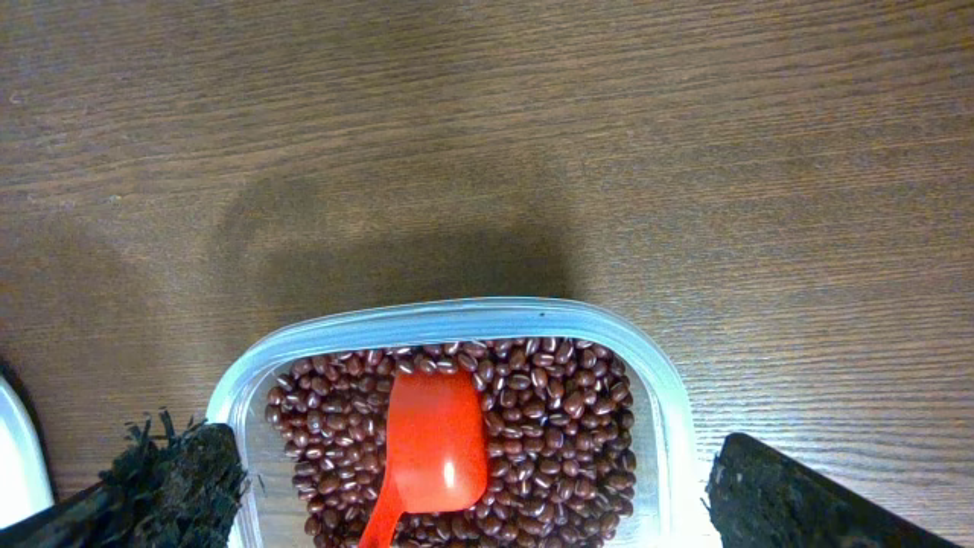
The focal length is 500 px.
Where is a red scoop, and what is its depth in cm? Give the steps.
Location: (437, 439)
Edges: (385, 452), (487, 475)
Apparent size = sqrt((487 - 385)^2 + (475 - 452)^2) = 105 px
Physical size: about 3.7 cm
Distance = focal length * physical size / apparent size = 500 * 3.7 / 105 = 17.6 cm
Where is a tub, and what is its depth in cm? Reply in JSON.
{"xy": [665, 443], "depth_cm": 15.2}
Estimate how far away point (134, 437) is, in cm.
25.1
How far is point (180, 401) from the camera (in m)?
0.248
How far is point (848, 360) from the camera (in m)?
0.214
